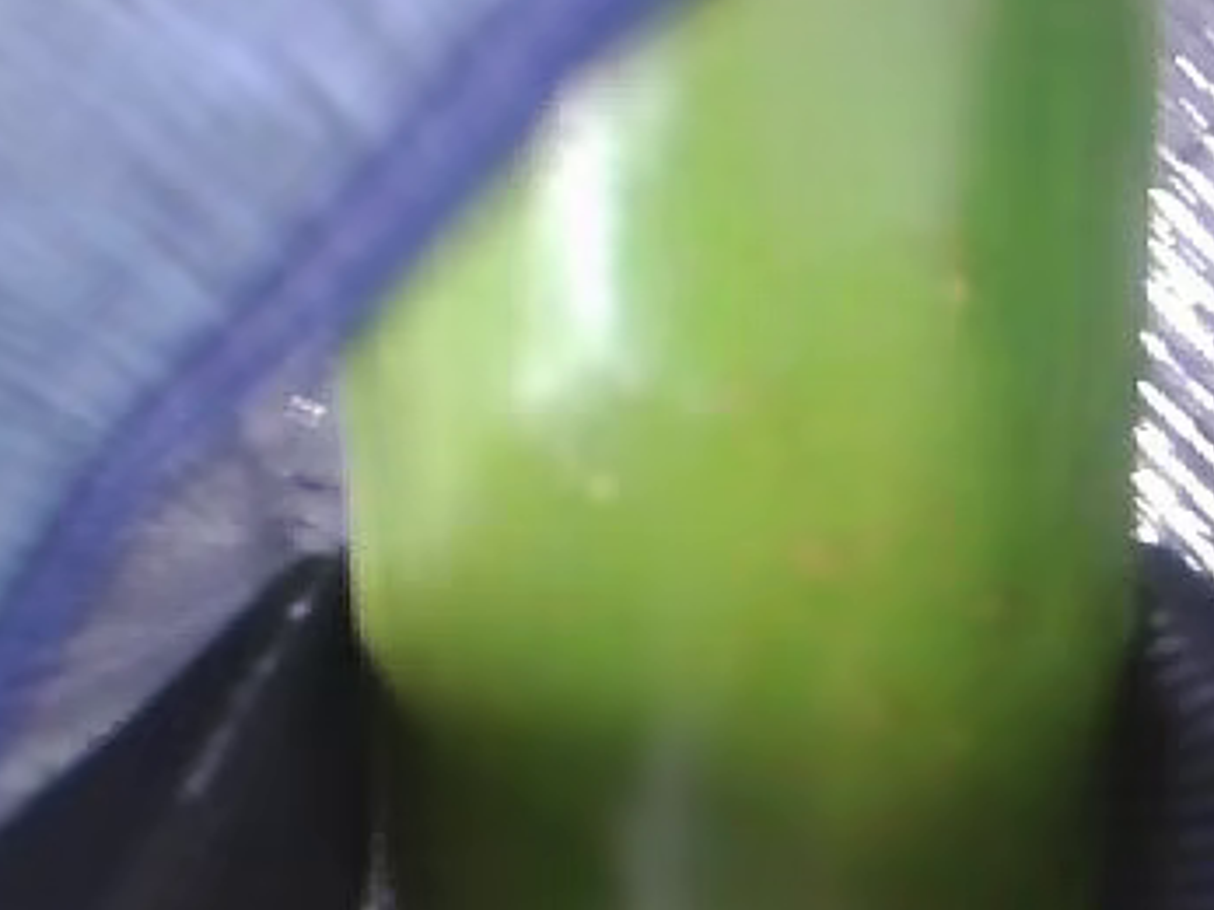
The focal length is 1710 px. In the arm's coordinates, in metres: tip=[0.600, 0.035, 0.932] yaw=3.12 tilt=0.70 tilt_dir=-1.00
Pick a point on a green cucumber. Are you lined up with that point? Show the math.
Green cucumber: pixel (767, 502)
Spot straight below the gripper: (722, 653)
Gap right in the image ≈ 0.014 m
Gap up in the image ≈ 0.010 m
Image right, in the arm's axes = (cos(yaw), sin(yaw)) = (cos(3.12), sin(3.12)) = (-1.000, 0.022)
Image up, in the arm's axes = (-sin(yaw), cos(yaw)) = (-0.022, -1.000)
Move = gap right × image right + gap up × image up = 0.014 × (-1.000, 0.022) + 0.010 × (-0.022, -1.000) = (-0.014, -0.010) m
New position = tip + move = (0.600, 0.035) + (-0.014, -0.010) = (0.586, 0.025) m
Length of the move = √((-0.014)² + (-0.010)²) = 0.017 m
Lined up (within 0.02 m)? 0.017 < 0.02, so yes
